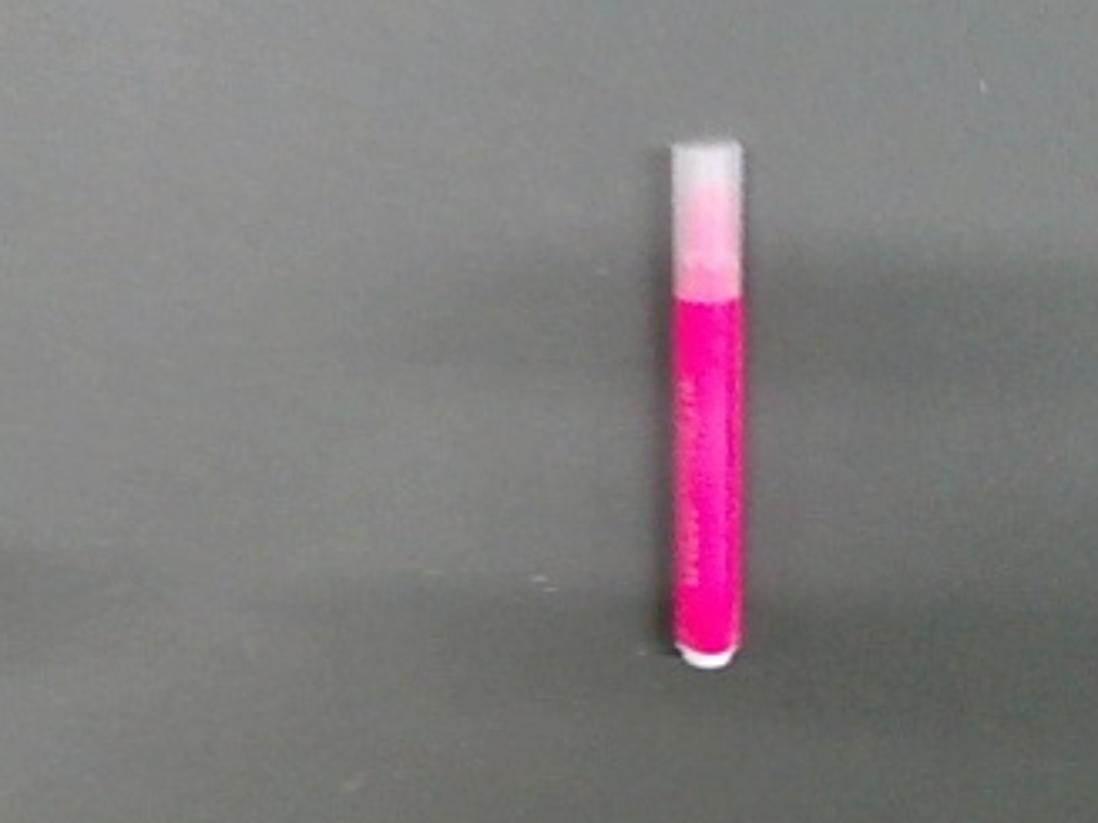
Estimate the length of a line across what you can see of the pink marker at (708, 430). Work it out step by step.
True size ≈ 13.3 cm
Edges: (708, 146), (708, 666)
Apparent size = 666 − 146 = 520 px
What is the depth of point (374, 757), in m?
0.369
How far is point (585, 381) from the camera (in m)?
0.327
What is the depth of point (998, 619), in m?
0.341
